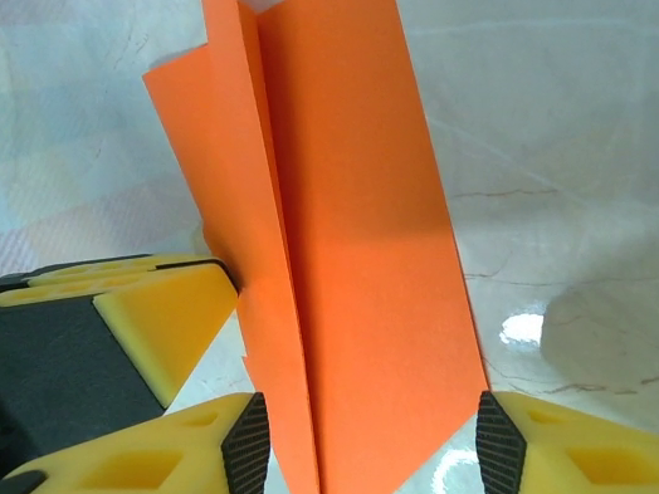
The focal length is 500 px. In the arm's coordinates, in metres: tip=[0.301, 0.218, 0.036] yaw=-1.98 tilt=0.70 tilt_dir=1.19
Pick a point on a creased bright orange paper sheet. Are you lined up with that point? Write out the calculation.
Creased bright orange paper sheet: pixel (337, 241)
Where the gripper would land if lowered vertically: (448, 343)
Error right in the picture ≈ -0.031 m
Error up in the picture ≈ 0.016 m
Picture right, in the arm's axes = (cos(yaw), sin(yaw)) = (cos(-1.98), sin(-1.98)) = (-0.398, -0.917)
Picture up, in the arm's axes = (-sin(yaw), cos(yaw)) = (0.917, -0.398)
Move = error right × picture right + error up × picture up = -0.031 × (-0.398, -0.917) + 0.016 × (0.917, -0.398) = (0.027, 0.022) m
Target = tip + move = (0.301, 0.218) + (0.027, 0.022) = (0.328, 0.240) m
Distance to move = √(0.027² + 0.022²) = 0.035 m
Lined up (within 0.02 m)? 0.035 ≥ 0.02, so no
